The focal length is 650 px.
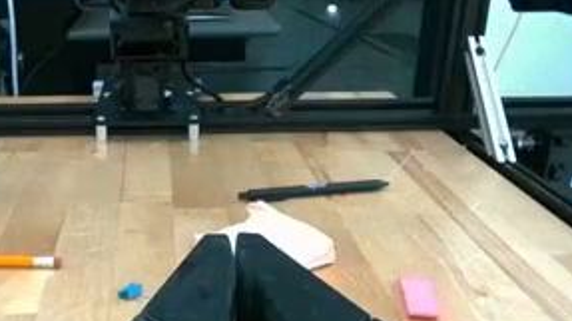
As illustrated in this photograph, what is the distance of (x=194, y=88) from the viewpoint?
782 mm

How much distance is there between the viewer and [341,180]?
65.3cm

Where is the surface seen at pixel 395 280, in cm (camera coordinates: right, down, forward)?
(7.4, 8.5, 48.3)

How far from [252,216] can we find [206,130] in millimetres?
255

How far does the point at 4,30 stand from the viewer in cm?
99.7

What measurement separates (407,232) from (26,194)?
337 mm

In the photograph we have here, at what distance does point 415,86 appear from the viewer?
0.852 meters

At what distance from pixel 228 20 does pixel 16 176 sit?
580 mm

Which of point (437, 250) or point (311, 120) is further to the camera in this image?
point (311, 120)

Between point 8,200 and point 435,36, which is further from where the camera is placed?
point 435,36

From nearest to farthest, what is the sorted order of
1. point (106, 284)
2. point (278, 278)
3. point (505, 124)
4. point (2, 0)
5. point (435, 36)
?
point (278, 278) < point (106, 284) < point (505, 124) < point (435, 36) < point (2, 0)

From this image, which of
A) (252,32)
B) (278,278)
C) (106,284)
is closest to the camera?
(278,278)

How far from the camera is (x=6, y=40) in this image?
1.004 meters

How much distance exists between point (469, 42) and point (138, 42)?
373 mm

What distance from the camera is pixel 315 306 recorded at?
79 mm

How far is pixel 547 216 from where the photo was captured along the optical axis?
0.613 m

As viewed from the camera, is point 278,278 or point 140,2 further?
point 140,2

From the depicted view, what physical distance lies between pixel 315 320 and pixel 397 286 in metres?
0.414

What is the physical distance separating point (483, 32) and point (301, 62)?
8.00 inches

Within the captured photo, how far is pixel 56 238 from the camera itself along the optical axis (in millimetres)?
495

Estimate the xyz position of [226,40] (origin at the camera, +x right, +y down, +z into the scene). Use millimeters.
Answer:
(-105, -204, 1100)

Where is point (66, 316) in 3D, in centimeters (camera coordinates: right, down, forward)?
(-14.2, 10.2, 40.2)

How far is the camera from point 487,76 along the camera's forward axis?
0.766 metres
